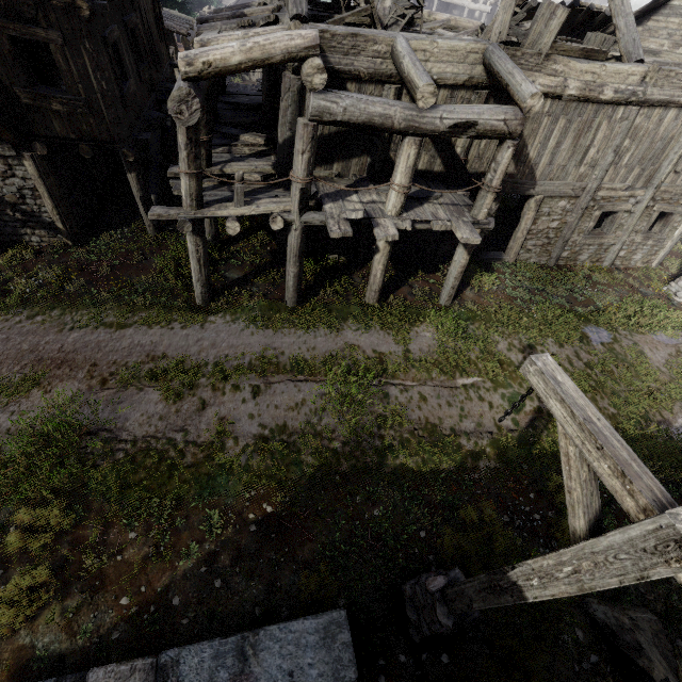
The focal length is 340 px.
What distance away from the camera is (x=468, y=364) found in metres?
8.62

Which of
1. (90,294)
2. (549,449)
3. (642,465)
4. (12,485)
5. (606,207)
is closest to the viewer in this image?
(642,465)

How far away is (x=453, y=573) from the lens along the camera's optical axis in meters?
4.75

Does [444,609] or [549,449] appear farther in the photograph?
[549,449]

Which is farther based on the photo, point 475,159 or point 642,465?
point 475,159

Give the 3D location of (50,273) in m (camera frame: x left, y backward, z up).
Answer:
(7.96, -9.35, 1.86)

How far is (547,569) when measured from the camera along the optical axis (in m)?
2.80

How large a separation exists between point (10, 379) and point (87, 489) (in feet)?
10.6

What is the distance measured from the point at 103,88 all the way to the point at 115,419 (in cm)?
785

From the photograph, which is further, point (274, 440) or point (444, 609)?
point (274, 440)

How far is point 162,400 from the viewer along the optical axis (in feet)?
23.2

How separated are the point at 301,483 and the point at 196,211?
6.11 meters

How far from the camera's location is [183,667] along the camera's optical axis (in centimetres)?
419

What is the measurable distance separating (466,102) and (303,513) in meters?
10.4

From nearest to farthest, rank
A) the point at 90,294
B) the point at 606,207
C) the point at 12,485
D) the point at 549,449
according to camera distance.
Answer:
the point at 12,485
the point at 549,449
the point at 90,294
the point at 606,207

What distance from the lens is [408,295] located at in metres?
10.6

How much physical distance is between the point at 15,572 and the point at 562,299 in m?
14.7

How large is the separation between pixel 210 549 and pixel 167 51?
19.0 meters

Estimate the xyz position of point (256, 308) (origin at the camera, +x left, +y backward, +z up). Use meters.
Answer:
(2.30, -9.27, 0.88)

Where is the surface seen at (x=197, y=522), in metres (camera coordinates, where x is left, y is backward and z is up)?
(2.47, -5.88, -3.13)

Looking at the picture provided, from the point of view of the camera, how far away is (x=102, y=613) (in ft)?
16.4

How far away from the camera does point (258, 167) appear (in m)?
9.28

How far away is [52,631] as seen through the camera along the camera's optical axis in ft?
15.8
